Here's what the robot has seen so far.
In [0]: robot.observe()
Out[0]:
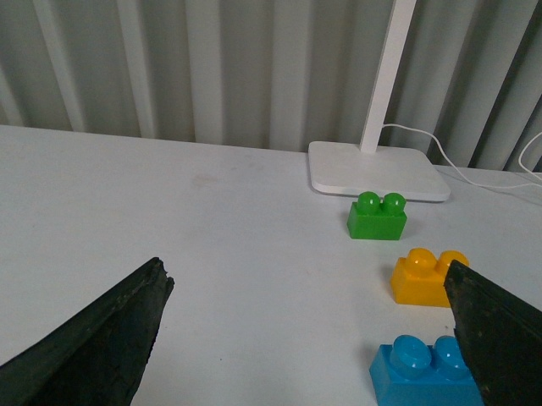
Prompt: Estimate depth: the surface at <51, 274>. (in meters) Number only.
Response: 0.364

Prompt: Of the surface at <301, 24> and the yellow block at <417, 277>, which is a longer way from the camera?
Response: surface at <301, 24>

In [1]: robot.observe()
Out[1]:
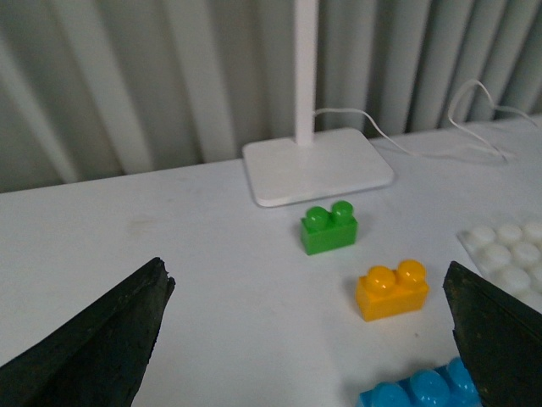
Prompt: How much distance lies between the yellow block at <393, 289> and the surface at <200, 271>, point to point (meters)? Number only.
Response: 0.229

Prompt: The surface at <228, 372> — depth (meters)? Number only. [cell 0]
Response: 0.283

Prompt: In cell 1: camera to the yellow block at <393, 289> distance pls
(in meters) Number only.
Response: 0.330

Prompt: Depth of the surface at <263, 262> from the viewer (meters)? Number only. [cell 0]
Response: 0.398

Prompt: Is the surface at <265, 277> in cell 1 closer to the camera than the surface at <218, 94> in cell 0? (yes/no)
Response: yes

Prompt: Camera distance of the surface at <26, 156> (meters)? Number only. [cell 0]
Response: 0.590

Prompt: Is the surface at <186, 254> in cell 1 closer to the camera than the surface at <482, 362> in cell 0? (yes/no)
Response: no

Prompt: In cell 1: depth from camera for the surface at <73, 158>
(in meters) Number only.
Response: 0.617

